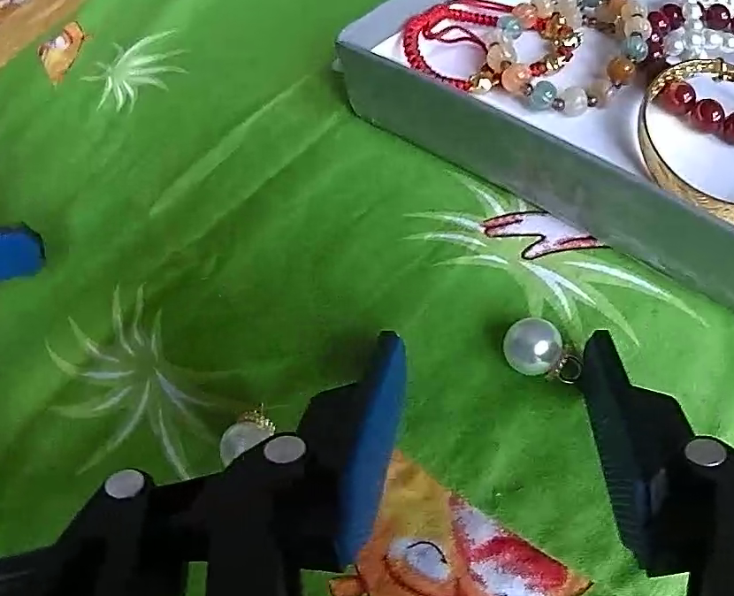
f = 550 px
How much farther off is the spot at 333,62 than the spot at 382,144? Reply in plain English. Something like 3.0cm.
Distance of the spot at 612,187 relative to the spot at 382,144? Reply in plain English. roughly 8.2cm
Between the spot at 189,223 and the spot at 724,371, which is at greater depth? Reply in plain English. That would be the spot at 189,223.
